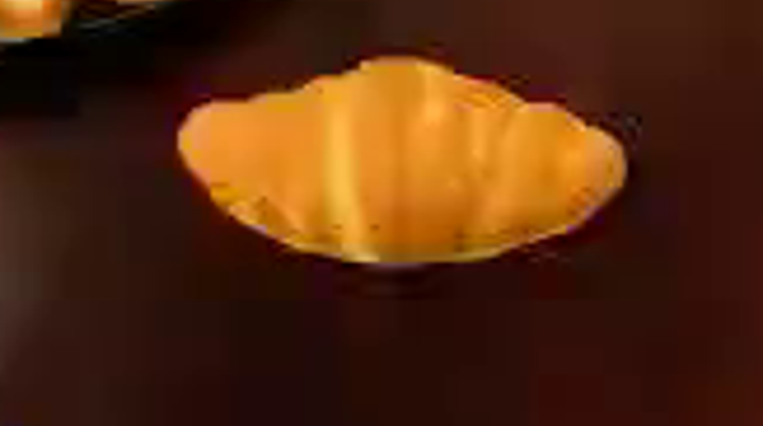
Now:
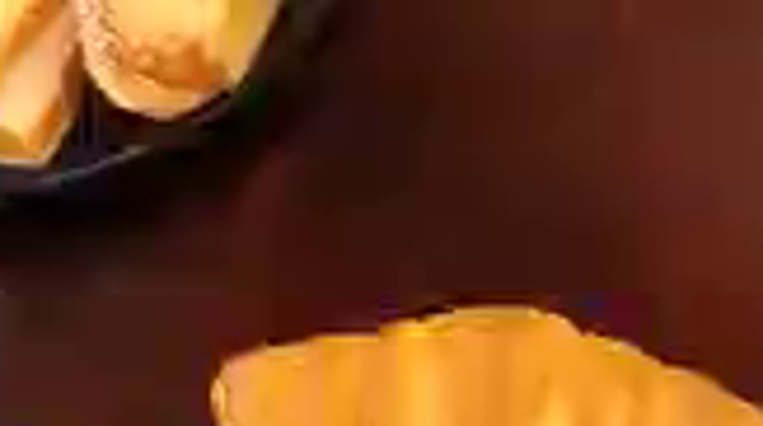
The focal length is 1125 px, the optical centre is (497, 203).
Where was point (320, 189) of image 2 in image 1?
[267, 56]
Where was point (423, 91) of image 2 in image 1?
out of view
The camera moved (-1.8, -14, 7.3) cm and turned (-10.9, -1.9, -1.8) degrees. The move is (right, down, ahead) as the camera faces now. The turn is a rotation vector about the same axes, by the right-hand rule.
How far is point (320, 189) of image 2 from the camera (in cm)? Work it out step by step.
In image 1: (267, 56)
Lens distortion: small
Corrected for the turn = (267, 56) rotated by (10.9, 1.9, 1.8) degrees = (305, -175)
Disparity in y = -175 − 189 = -364 px
Pixels from centre = -175 − 203 = -378 px
Depth = (focal length × move down − pixels from centre × move ahead) ÷ disparity = (1125 × (-14) − (-378) × 7.3) ÷ (-364) = (-15750 − (-2759.4)) ÷ (-364) = -12990.6 ÷ (-364) = 35.7 cm
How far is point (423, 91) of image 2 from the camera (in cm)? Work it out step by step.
In image 1: out of view, so can't triangulate
Depth ≈ 38.7 cm
